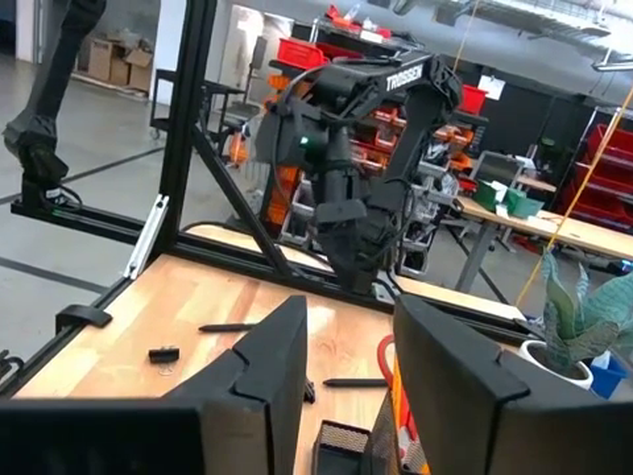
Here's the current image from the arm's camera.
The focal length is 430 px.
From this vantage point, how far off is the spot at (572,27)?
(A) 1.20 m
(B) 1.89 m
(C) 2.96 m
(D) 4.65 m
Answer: (D)
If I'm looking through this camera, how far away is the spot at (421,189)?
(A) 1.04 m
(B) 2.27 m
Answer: (B)
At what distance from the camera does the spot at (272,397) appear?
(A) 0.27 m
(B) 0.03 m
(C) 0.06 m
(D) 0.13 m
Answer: (C)
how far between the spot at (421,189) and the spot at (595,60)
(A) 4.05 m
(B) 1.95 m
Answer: (A)
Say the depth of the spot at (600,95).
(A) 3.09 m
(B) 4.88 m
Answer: (B)
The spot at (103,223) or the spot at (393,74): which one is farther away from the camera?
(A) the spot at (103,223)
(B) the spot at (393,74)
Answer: (A)
